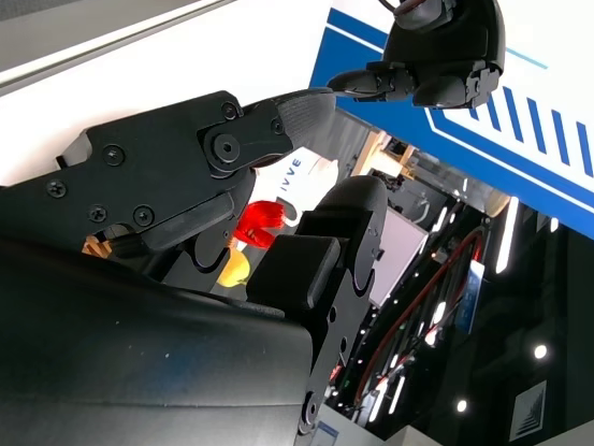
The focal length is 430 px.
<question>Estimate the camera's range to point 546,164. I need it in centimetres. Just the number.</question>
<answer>106.7</answer>
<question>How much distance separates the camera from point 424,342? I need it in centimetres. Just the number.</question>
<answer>450.5</answer>
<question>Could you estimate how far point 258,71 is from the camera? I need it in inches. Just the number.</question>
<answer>18.5</answer>
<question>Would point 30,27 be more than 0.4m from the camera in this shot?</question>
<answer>no</answer>
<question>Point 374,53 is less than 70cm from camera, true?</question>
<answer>no</answer>
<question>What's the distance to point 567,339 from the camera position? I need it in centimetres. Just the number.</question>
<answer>305.1</answer>
